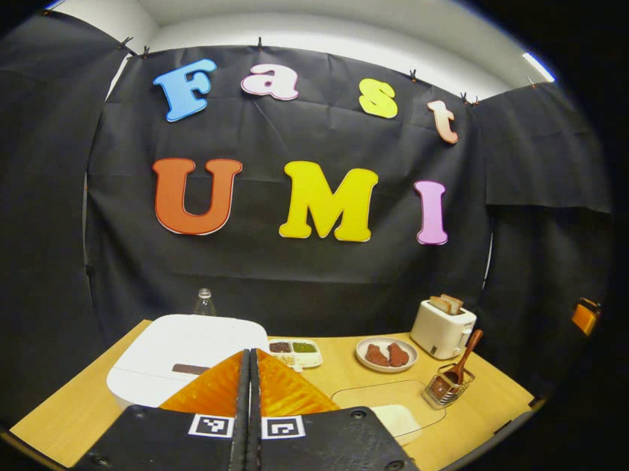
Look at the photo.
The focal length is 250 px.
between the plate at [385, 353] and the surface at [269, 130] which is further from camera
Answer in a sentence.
From the camera's viewpoint, the farther of the plate at [385, 353] and the surface at [269, 130] is the surface at [269, 130].
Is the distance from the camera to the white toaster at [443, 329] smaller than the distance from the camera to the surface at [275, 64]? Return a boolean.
True
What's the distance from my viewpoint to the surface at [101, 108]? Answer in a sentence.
The camera's distance to the surface at [101, 108] comes out to 49.7 cm.
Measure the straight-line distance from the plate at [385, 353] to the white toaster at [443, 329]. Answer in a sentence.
The direct distance between the plate at [385, 353] and the white toaster at [443, 329] works out to 18.4 cm.
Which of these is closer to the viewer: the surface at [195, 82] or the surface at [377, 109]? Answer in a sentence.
Looking at the surface at [195, 82] and the surface at [377, 109], what sits nearer the lens is the surface at [195, 82].
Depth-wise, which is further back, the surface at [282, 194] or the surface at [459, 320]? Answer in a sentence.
Seen from the camera, of the surface at [282, 194] and the surface at [459, 320] the further one is the surface at [282, 194].
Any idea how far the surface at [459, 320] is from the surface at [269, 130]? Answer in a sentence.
Taking depth into account, the surface at [459, 320] and the surface at [269, 130] are 88.6 cm apart.
